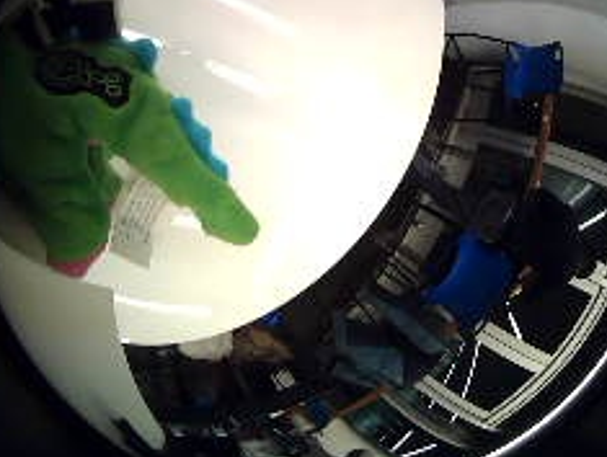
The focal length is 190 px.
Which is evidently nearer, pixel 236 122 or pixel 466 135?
pixel 236 122

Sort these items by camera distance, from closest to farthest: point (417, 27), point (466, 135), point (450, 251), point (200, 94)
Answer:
point (200, 94) < point (417, 27) < point (450, 251) < point (466, 135)

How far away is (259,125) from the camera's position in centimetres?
16.1

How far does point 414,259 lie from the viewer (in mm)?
1856

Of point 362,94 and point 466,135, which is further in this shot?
point 466,135

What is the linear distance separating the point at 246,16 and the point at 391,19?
19.8 centimetres

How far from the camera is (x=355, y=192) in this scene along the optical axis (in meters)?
0.27

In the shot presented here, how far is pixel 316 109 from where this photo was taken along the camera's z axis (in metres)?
0.17

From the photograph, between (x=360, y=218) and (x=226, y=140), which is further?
(x=360, y=218)

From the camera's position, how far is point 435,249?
2008 millimetres

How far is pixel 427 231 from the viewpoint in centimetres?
208.0

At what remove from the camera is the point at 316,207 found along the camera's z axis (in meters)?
0.25

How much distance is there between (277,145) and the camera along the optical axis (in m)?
0.18

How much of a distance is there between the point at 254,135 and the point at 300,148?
5.3cm

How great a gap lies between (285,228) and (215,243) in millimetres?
83

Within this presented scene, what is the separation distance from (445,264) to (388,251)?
29.83 inches

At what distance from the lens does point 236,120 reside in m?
0.15

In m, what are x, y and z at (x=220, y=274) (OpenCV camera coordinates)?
(-0.101, 0.063, 0.243)

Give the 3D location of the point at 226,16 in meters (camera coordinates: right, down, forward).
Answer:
(-0.073, -0.164, 0.088)

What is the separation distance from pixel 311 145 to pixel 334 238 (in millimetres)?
153

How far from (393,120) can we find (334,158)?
0.12 metres

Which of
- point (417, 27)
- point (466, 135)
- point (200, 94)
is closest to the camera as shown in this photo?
point (200, 94)

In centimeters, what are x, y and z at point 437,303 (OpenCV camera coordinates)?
(81.2, 54.6, 109.5)
